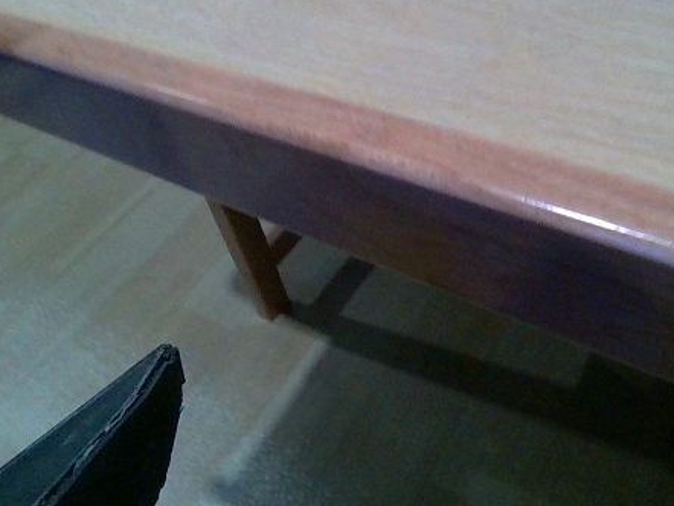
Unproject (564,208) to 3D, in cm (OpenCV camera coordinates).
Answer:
(4.9, -1.0, 12.9)

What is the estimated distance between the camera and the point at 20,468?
0.073m

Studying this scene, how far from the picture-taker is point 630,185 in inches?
5.09

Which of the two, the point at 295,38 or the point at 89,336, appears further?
the point at 89,336

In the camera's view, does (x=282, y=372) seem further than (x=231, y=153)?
Yes

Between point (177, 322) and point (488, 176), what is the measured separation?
3.233ft

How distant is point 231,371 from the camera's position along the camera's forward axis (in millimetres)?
983

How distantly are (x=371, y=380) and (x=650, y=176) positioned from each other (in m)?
0.792

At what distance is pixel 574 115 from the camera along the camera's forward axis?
0.614 feet

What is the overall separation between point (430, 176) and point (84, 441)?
0.095 m

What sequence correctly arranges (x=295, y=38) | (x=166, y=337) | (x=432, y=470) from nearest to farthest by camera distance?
(x=295, y=38) → (x=432, y=470) → (x=166, y=337)

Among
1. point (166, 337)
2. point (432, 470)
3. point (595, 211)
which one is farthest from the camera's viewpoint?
point (166, 337)

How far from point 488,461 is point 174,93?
2.485ft

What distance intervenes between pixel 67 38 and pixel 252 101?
96 millimetres

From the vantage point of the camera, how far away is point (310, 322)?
1.013 metres

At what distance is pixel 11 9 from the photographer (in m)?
0.301

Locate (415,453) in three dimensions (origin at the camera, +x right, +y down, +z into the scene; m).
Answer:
(0.110, 0.278, 0.846)

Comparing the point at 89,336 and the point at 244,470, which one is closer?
the point at 244,470

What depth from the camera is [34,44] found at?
0.746 ft

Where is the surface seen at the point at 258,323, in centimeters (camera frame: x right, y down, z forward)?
(-13.0, 11.8, 103.2)

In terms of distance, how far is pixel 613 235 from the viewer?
0.122 metres

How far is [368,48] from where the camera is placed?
0.232m

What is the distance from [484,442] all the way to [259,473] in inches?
12.42
